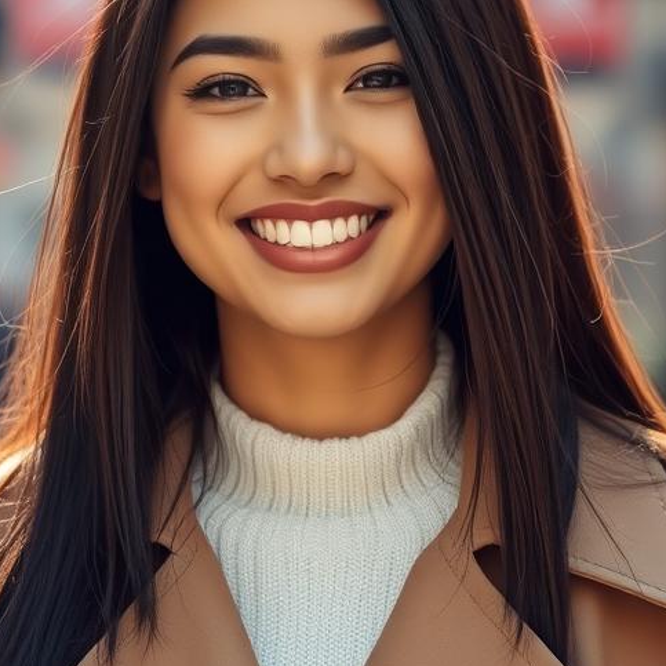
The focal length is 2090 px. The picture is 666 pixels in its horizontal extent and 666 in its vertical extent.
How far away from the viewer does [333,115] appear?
89.9 inches

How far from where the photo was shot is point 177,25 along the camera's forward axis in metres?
2.36

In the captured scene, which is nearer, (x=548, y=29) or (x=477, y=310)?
(x=477, y=310)

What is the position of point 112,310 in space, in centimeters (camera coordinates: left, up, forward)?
(26, 3, 249)

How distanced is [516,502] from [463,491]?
9 centimetres

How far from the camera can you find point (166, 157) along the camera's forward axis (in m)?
2.38

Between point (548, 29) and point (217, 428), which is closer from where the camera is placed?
point (217, 428)

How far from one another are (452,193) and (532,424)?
0.27 meters

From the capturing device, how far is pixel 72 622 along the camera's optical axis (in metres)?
2.34

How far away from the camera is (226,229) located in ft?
7.71

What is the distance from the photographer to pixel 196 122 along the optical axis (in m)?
2.33

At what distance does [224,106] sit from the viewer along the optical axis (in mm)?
2324

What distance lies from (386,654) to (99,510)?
378mm

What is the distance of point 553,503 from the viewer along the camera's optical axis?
2303 millimetres

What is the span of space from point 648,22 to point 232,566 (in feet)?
68.6

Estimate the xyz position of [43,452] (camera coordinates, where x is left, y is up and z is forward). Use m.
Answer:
(0.34, -0.14, 2.47)

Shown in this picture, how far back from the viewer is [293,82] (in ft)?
7.49

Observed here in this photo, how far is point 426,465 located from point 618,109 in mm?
28214

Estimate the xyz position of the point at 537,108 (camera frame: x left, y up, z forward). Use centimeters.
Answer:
(-23, 26, 239)

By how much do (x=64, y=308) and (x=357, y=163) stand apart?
1.48ft

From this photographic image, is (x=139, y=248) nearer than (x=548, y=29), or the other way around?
(x=139, y=248)
